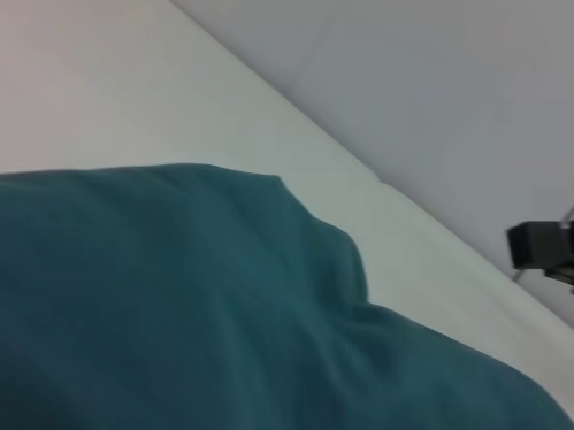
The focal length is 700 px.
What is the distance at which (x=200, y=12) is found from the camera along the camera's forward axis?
1020mm

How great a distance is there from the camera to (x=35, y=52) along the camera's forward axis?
1.630 feet

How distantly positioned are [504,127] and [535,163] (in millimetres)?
54

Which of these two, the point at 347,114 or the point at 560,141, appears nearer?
the point at 560,141

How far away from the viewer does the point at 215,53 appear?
2.985 ft

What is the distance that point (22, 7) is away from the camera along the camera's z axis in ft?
1.879

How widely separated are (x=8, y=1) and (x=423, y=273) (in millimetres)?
404

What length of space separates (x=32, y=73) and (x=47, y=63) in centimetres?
3.6

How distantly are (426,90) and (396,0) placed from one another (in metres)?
0.119

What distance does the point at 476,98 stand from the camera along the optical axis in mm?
811

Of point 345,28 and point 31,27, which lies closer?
point 31,27

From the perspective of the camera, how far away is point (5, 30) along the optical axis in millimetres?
500

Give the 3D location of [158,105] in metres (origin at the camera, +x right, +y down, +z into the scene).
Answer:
(-0.103, -0.088, 0.560)

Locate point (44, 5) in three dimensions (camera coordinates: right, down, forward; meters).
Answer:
(-0.214, -0.185, 0.621)

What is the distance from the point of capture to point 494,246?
31.29 inches

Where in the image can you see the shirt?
(136, 340)

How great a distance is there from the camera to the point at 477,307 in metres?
0.593

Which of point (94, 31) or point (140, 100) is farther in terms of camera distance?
point (94, 31)
